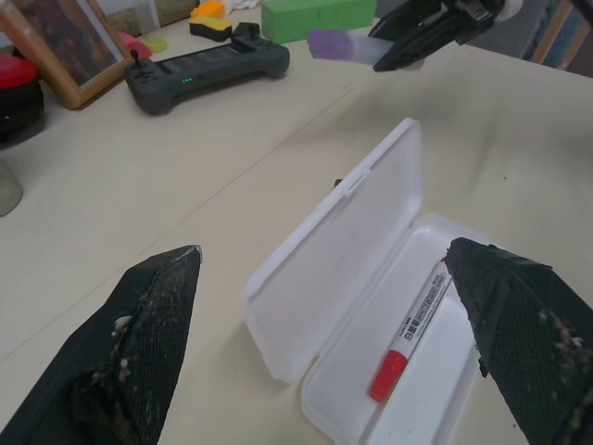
* **the point at (332,273) camera depth:** 234 millimeters
* **the point at (197,256) / the point at (68,284) distance:** 243 millimeters
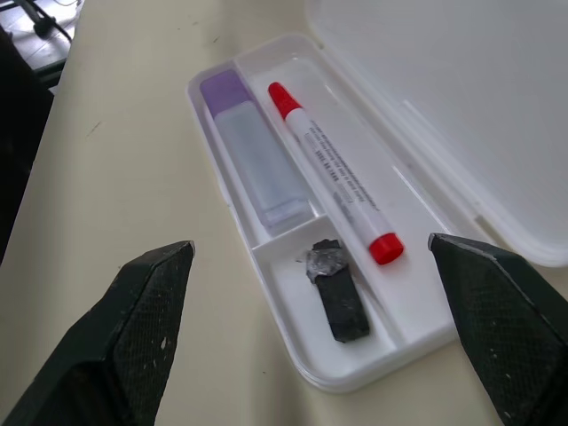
* **the point at (196,35) camera depth:** 276 millimeters
* **the point at (24,212) / the point at (196,35) distance:** 180 millimeters
